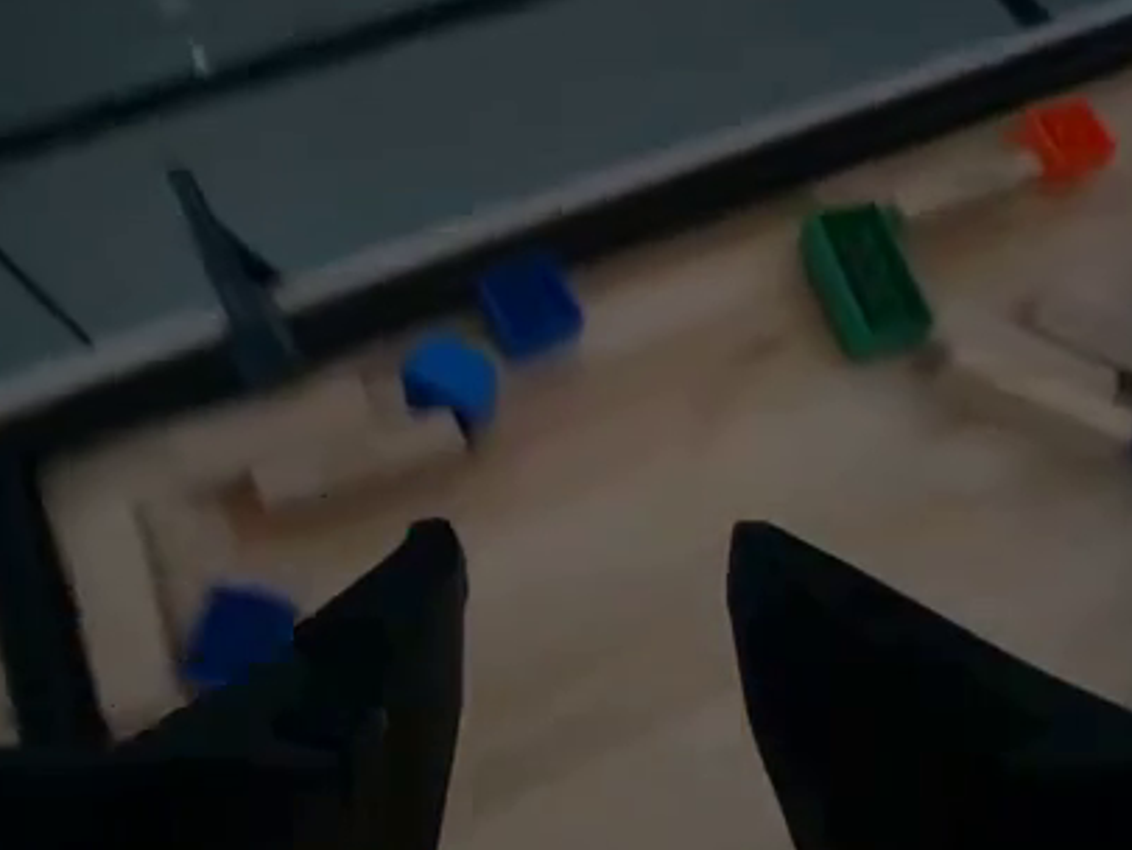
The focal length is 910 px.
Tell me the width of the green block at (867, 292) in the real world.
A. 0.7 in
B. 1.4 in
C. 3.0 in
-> B
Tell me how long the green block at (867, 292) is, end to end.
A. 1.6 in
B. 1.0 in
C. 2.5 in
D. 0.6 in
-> C
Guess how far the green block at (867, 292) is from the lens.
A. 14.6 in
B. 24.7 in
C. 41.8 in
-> A
